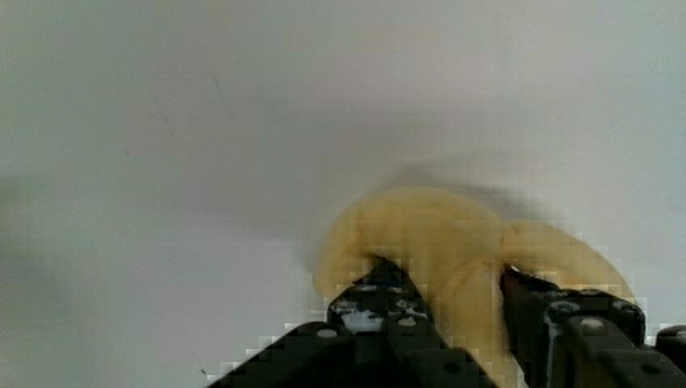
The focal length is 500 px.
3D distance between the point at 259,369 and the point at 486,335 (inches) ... 2.9
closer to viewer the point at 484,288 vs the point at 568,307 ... point at 568,307
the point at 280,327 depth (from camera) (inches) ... 7.2
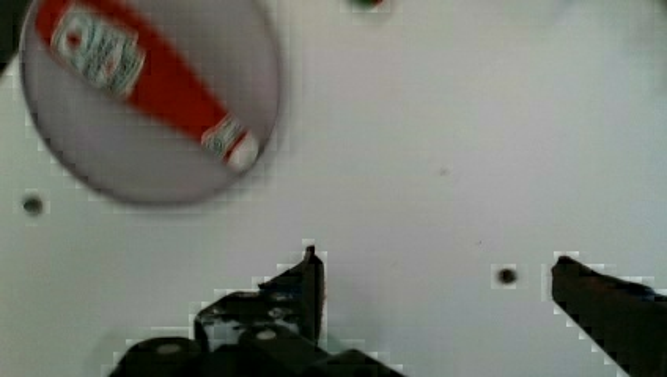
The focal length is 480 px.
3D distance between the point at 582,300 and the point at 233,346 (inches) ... 4.3
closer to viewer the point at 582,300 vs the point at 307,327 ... point at 307,327
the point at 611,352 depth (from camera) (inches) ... 5.3
